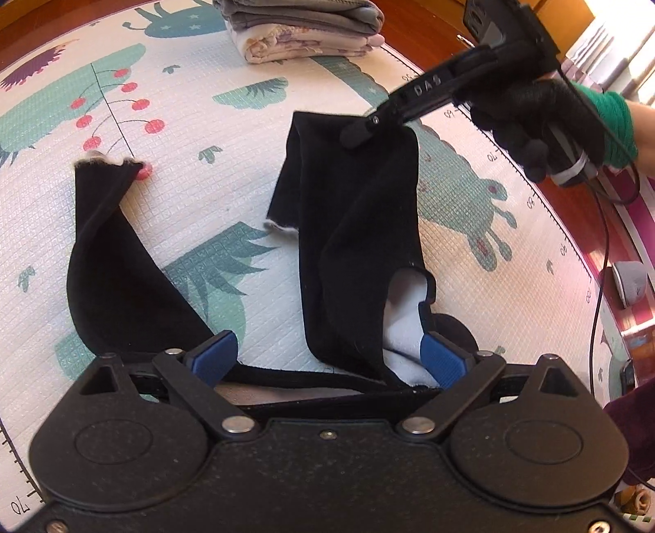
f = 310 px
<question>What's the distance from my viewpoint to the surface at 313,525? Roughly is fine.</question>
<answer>4cm.</answer>
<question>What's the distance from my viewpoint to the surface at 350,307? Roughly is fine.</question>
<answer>22cm.</answer>
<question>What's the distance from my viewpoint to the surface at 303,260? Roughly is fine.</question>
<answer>25cm.</answer>
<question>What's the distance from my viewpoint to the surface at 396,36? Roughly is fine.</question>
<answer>58cm.</answer>
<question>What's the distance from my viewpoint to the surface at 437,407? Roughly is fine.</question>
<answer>6cm.</answer>
